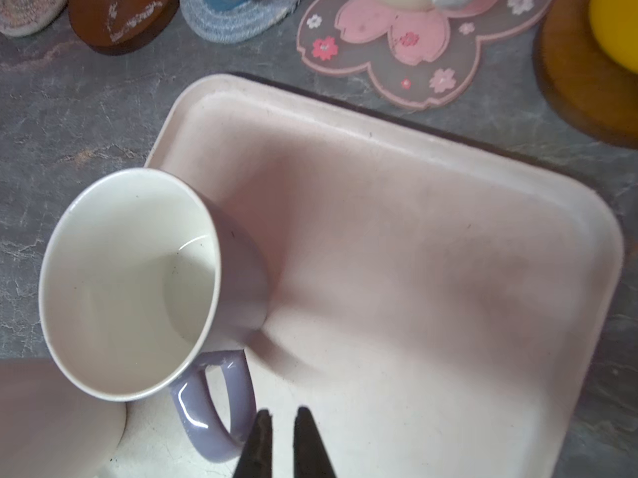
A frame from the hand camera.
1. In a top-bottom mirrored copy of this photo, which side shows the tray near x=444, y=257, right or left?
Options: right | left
right
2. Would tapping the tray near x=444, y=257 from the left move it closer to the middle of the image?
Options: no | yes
no
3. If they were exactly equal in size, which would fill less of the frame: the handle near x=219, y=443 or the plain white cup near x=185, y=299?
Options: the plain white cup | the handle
the plain white cup
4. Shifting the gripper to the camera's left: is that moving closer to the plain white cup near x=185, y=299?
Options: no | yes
yes
